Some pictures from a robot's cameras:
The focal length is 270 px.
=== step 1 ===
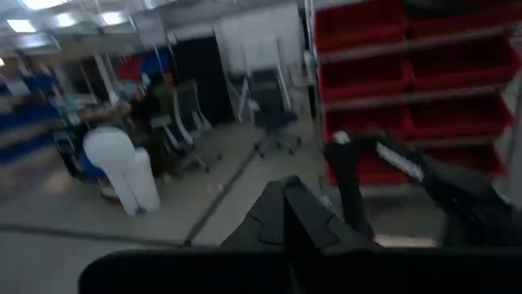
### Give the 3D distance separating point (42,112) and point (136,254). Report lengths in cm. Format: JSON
{"answer_cm": 461}

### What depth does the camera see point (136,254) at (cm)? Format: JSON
{"answer_cm": 4}

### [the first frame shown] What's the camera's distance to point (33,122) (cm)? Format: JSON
{"answer_cm": 351}

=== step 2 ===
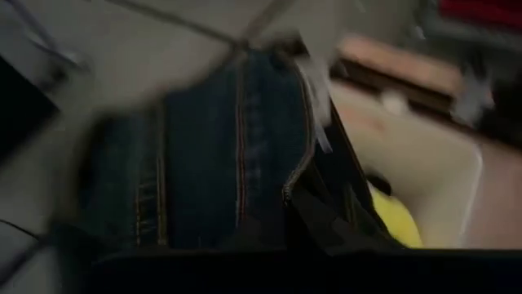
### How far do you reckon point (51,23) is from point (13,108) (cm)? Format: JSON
{"answer_cm": 118}

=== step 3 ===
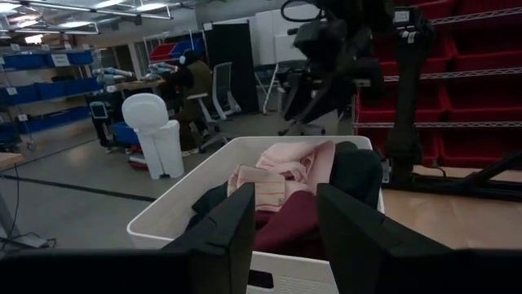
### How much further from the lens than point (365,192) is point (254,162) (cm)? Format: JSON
{"answer_cm": 26}

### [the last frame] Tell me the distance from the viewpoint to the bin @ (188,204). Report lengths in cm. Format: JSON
{"answer_cm": 45}

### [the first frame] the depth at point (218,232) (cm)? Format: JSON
{"answer_cm": 213}

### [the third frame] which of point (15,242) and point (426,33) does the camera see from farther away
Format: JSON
{"answer": "point (15,242)"}

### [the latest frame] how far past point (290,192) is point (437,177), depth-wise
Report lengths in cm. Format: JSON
{"answer_cm": 38}

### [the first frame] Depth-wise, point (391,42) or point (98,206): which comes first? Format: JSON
{"answer": "point (391,42)"}

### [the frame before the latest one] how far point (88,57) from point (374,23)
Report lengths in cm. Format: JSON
{"answer_cm": 210}

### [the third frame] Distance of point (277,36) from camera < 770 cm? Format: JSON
{"answer": true}

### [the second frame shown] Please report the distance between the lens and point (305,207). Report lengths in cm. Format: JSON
{"answer_cm": 8}

